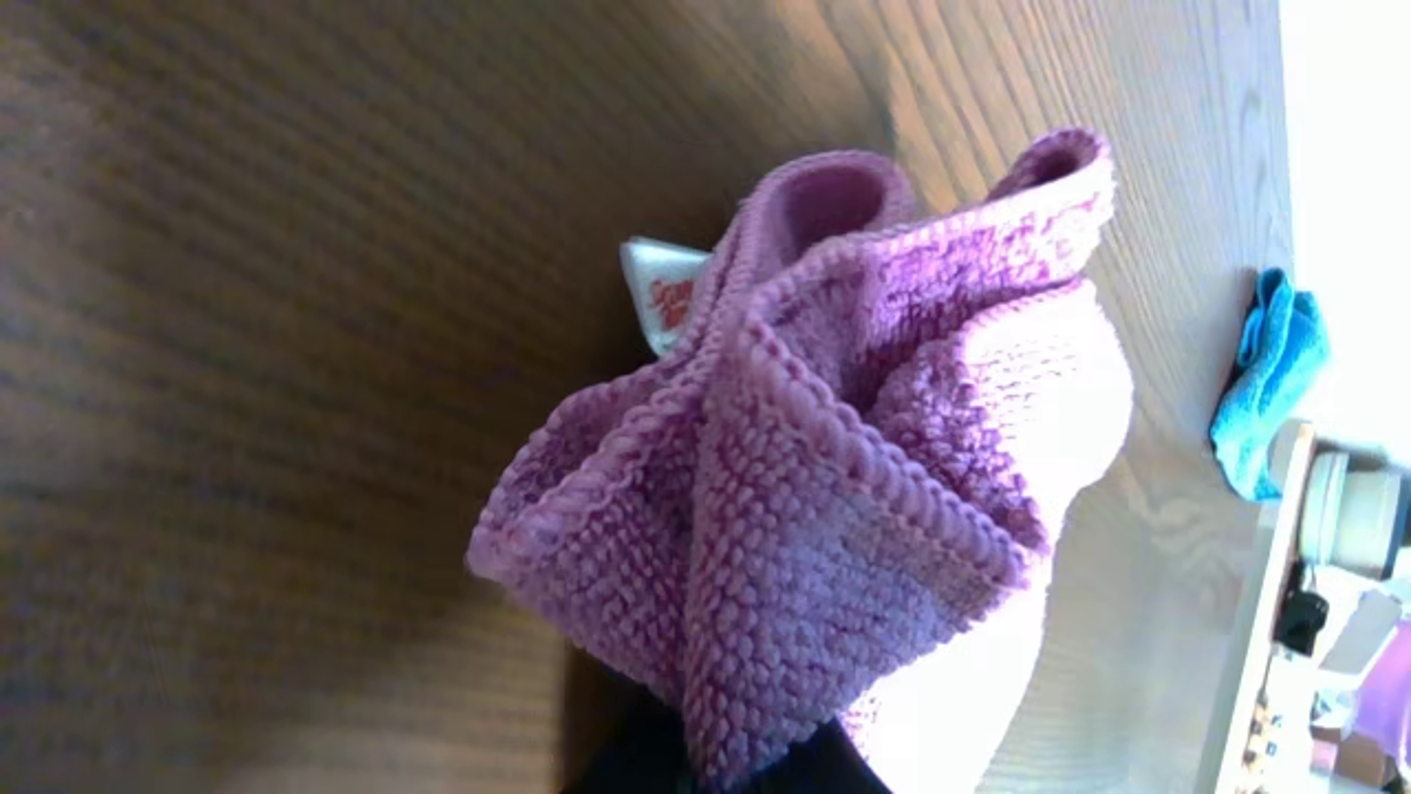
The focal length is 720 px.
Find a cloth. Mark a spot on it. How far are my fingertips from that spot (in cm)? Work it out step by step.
Where the fingertips would meet: pixel (704, 651), depth ≈ 9.5 cm
Cloth: pixel (1282, 356), depth ≈ 52.9 cm
Forward = object depth − fingertip depth = 52.9 − 9.5 = 43.4 cm
Right of the fingertips ≈ 42.7 cm
Down from the fingertips ≈ -6.5 cm
Distance = √(forward² + right² + down²) = √(43.4² + 42.7² + (-6.5)²) = 61.2 cm
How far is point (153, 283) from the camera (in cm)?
7.4
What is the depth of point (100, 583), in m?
0.075
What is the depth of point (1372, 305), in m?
0.745
